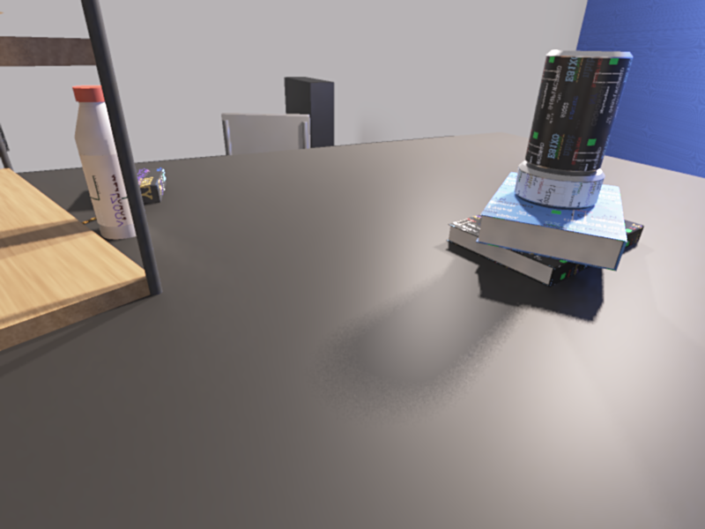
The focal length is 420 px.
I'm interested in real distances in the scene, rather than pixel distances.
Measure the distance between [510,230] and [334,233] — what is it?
194mm

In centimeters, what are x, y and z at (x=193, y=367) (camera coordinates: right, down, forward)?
(-10.8, 6.9, 28.4)

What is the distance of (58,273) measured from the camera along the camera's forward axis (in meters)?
0.36

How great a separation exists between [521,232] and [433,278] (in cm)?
9.6

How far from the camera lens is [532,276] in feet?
1.32

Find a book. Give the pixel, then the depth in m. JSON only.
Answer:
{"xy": [557, 227], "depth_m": 0.387}

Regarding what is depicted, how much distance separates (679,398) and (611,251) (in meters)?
0.15

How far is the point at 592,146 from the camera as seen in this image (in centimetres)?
40.4

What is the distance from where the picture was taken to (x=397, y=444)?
0.23 m

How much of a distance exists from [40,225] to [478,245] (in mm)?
473

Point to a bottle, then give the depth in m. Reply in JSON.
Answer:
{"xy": [101, 164], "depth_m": 0.428}

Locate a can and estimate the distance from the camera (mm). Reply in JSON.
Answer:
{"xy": [576, 110], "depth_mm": 391}

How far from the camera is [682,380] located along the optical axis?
11.10 inches

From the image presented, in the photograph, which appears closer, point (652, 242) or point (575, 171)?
point (575, 171)

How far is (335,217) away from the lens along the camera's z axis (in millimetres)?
539

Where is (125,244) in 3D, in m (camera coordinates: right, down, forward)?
(-0.245, -0.021, 0.454)

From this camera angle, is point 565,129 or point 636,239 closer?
point 565,129

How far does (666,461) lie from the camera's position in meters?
0.23

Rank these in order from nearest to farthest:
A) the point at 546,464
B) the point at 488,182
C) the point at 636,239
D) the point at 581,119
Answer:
the point at 546,464 < the point at 581,119 < the point at 636,239 < the point at 488,182

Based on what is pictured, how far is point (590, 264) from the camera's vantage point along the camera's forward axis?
0.39m
